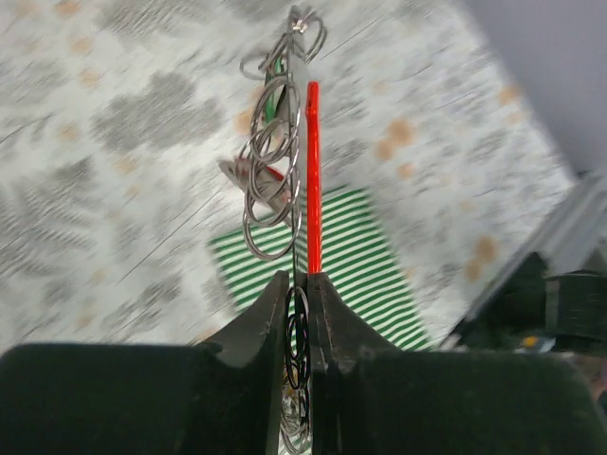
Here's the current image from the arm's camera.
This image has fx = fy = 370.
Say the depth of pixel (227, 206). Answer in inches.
Estimated at 15.7 inches.
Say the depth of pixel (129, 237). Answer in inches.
Estimated at 14.1 inches.
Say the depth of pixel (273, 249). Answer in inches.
Estimated at 15.6 inches.
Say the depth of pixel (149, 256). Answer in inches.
Estimated at 14.2 inches.
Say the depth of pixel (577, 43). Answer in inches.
Estimated at 21.3 inches.
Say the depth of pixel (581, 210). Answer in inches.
Estimated at 23.9 inches.
